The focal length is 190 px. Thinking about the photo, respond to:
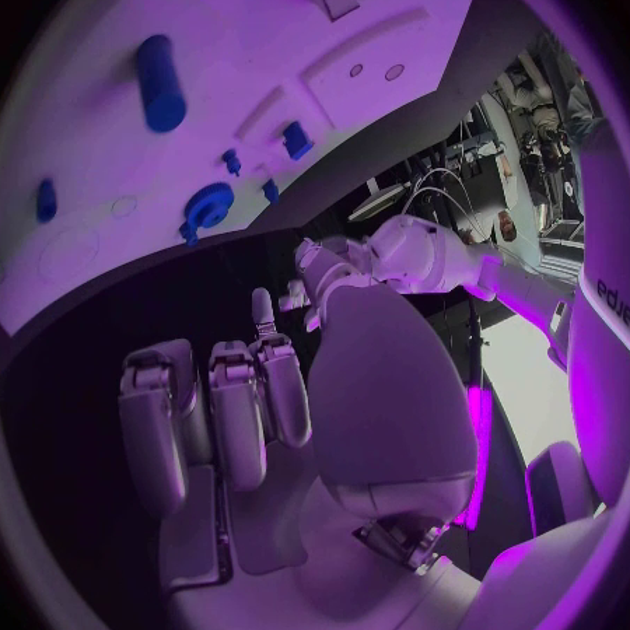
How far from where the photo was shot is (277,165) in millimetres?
217

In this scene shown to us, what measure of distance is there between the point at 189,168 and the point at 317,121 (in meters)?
0.130

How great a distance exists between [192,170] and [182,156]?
23 millimetres

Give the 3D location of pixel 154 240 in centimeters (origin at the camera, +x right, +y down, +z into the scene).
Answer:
(-18.7, -7.2, 16.9)

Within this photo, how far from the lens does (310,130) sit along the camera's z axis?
0.551 ft

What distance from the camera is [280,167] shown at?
0.223 metres

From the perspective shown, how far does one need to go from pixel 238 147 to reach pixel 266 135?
0.028 m

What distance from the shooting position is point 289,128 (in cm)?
14.6

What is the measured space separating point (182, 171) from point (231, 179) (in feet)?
0.230

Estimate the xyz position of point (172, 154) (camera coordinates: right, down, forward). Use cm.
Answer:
(-10.6, -9.7, 9.9)

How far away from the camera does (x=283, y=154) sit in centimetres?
18.8

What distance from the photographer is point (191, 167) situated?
0.414 feet

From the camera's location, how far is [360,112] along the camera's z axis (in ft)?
0.572

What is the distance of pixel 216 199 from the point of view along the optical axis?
0.180m

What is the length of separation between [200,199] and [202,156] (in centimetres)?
4.9

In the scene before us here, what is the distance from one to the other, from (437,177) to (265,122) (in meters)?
0.718

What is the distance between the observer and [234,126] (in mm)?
118

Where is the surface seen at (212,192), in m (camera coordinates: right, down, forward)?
(-0.110, -0.105, 0.170)
